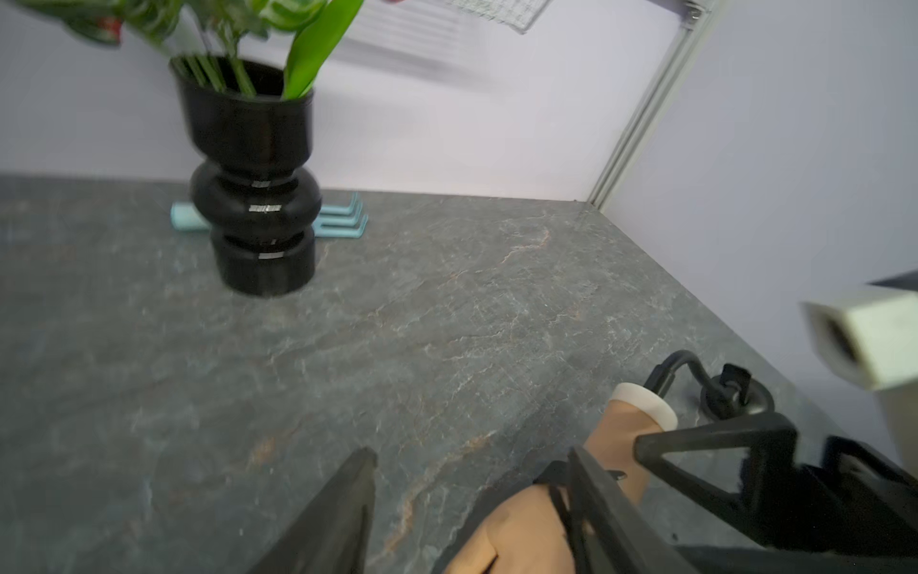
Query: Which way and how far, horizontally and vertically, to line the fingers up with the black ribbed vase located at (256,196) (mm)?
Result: Depth aside, aligning with the black ribbed vase located at (256,196) needs a move of 173mm to the left and 27mm up.
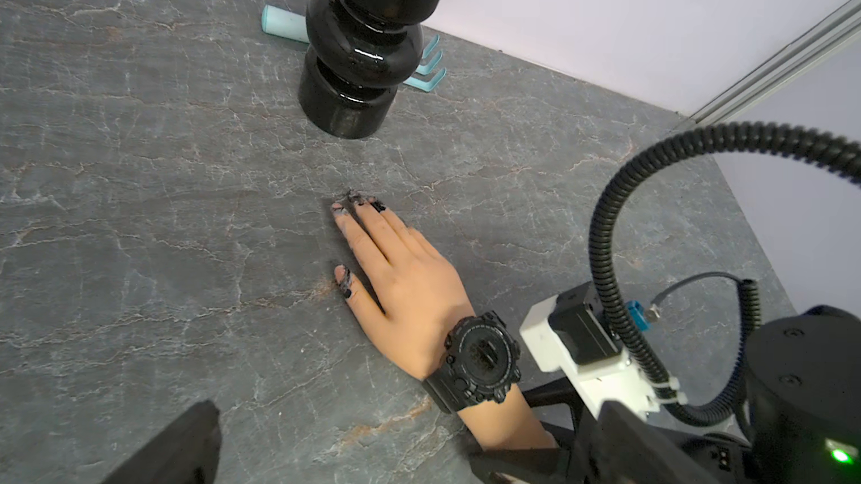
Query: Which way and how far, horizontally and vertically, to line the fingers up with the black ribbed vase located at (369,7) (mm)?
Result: Depth aside, aligning with the black ribbed vase located at (369,7) needs a move of 21mm to the left and 84mm up.
